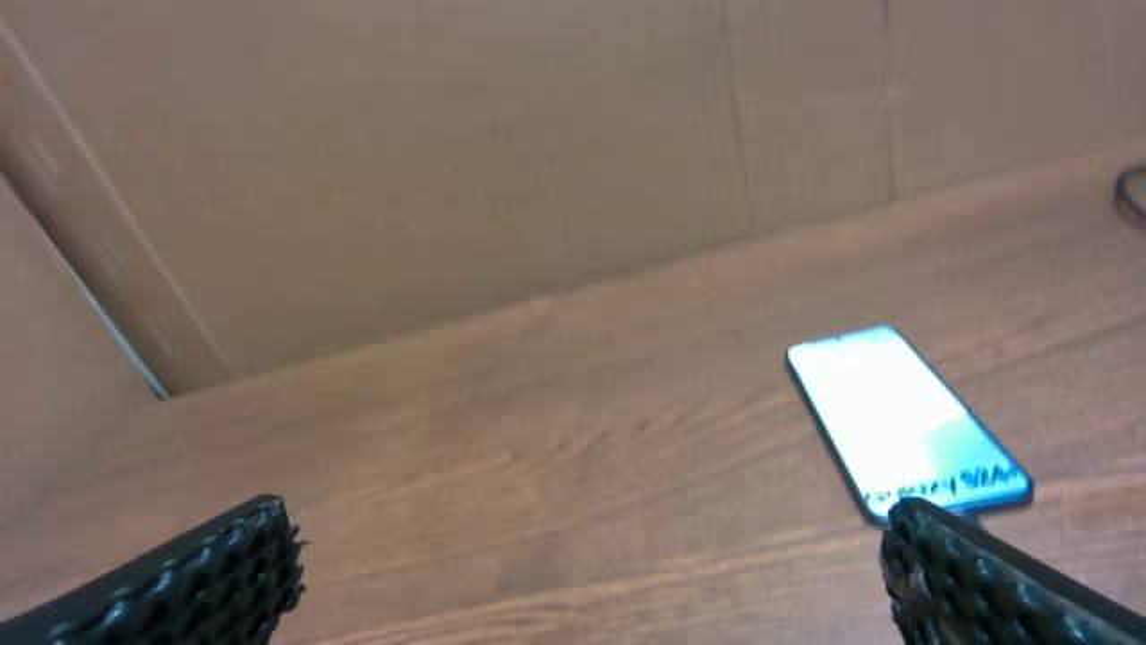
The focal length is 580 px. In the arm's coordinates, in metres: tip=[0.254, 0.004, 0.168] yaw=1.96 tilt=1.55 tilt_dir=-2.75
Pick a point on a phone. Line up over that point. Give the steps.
Phone: pixel (914, 447)
Going straight down, the gripper lands: below the picture
Offset right in the picture ≈ 0.143 m
Offset up in the picture ≈ 0.175 m
Picture right, in the arm's axes = (cos(yaw), sin(yaw)) = (cos(1.96), sin(1.96)) = (-0.379, 0.925)
Picture up, in the arm's axes = (-sin(yaw), cos(yaw)) = (-0.925, -0.379)
Move = offset right · picture right + offset up · picture up = 0.143 · (-0.379, 0.925) + 0.175 · (-0.925, -0.379) = (-0.216, 0.066) m
New position = tip + move = (0.254, 0.004) + (-0.216, 0.066) = (0.038, 0.070) m
Length of the move = √((-0.216)² + 0.066²) = 0.226 m
Already lined up (within 0.02 m)? 0.226 ≥ 0.02, so no
